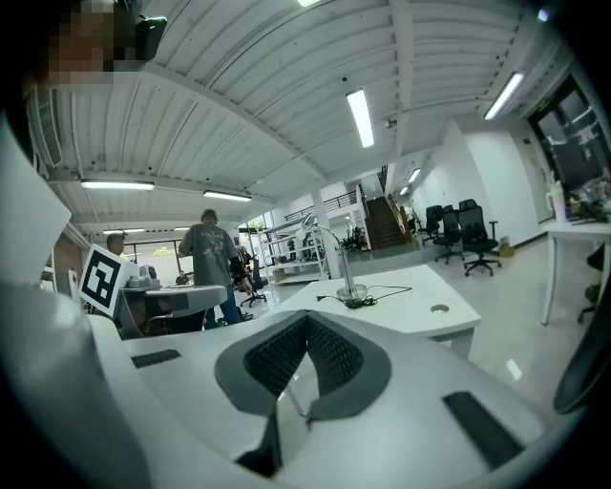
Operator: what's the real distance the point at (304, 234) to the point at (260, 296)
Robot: Approx. 3.19 metres
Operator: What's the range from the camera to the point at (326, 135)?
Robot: Approx. 2.21 metres
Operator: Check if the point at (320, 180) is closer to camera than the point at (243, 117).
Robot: No
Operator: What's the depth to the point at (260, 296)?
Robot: Approx. 3.32 metres
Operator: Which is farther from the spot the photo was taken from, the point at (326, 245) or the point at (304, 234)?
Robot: The point at (326, 245)
